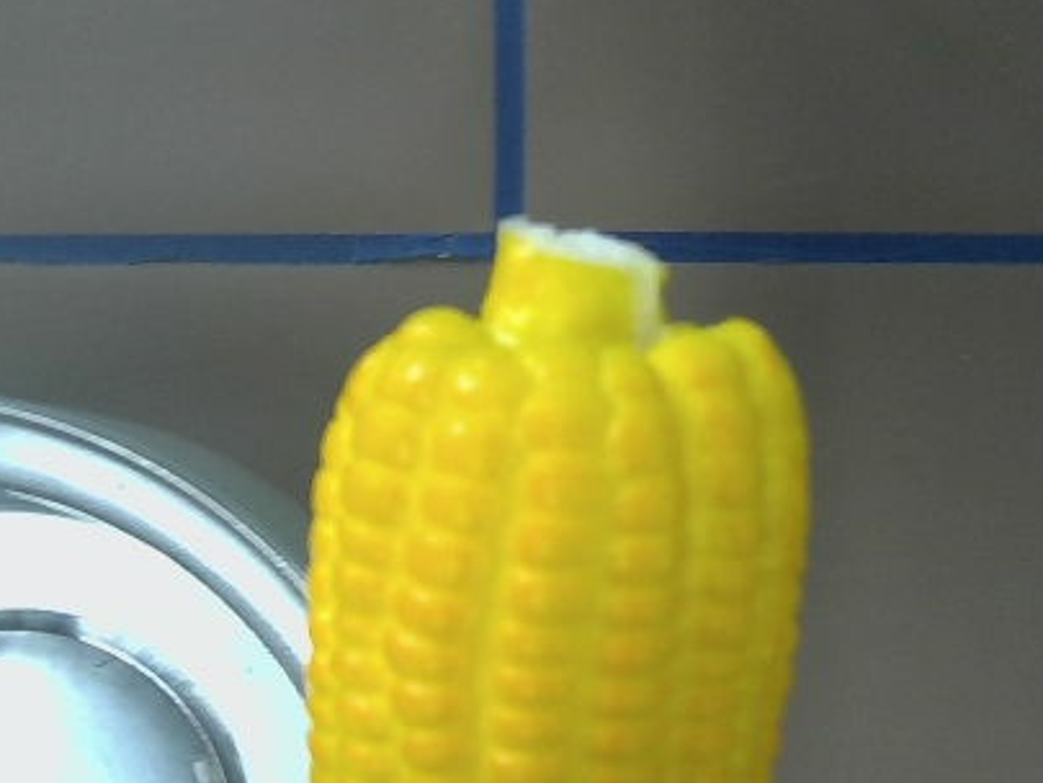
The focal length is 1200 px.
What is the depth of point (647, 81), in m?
0.39
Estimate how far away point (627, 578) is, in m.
0.10
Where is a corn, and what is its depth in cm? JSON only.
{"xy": [557, 539], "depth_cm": 10.0}
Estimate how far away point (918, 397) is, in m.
0.39
